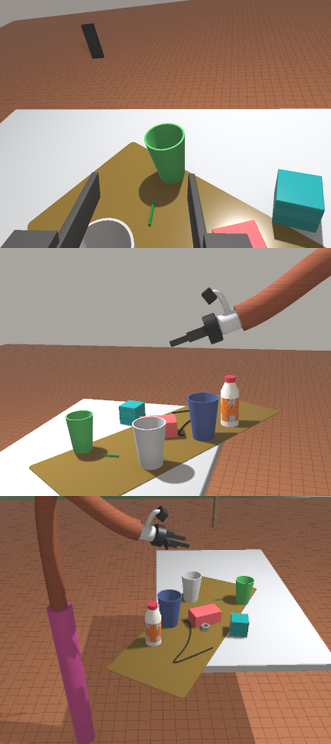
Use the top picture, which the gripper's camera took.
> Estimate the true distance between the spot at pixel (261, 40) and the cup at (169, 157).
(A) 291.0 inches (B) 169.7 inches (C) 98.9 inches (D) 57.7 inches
C
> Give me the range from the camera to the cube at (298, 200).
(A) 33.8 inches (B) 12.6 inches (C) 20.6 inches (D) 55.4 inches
B
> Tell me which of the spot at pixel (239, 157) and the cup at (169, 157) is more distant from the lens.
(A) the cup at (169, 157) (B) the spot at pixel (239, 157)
B
